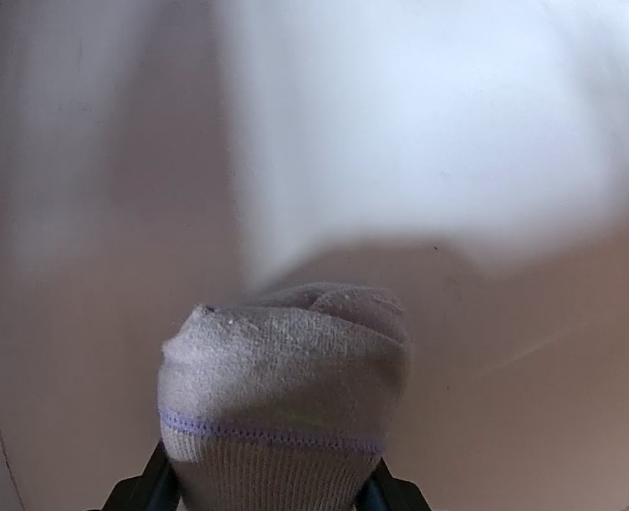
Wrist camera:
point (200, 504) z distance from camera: 8.6 centimeters
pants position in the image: Not in this picture
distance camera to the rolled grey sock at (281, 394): 8.8 centimeters
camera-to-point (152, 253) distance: 12.3 centimeters
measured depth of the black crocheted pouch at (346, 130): Not in the image
